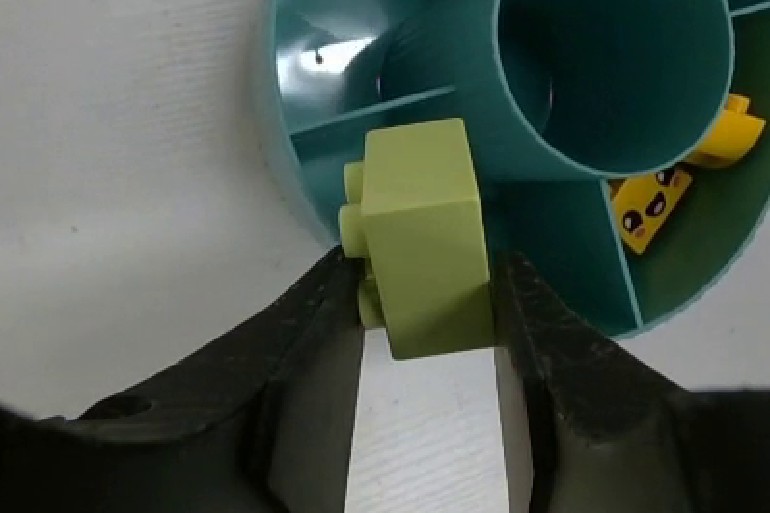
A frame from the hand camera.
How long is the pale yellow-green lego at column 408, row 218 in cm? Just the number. 4.3
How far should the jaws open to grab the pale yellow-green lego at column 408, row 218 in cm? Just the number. 2.5
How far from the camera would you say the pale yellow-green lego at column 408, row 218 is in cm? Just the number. 12.4
